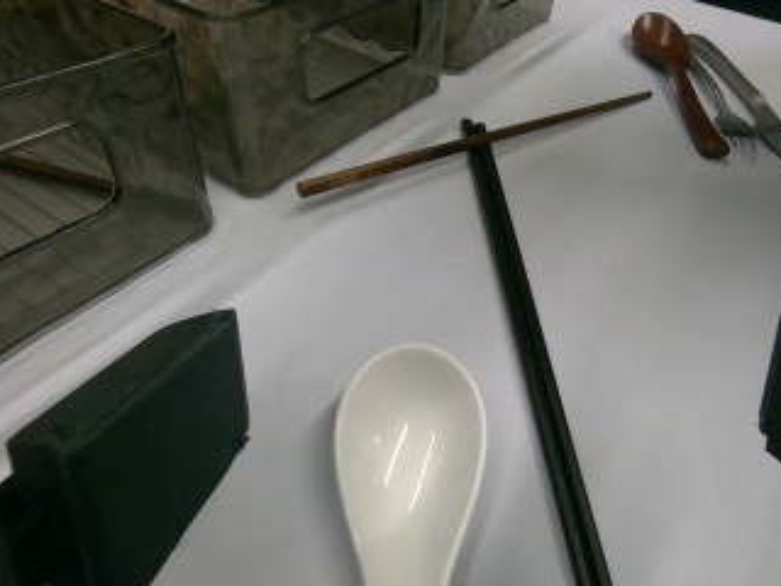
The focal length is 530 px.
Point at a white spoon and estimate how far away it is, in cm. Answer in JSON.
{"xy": [408, 452], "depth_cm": 14.6}
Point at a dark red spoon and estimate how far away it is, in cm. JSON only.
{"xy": [672, 74], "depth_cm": 36.2}
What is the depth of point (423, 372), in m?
0.159
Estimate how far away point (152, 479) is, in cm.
6.6
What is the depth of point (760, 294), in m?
0.229
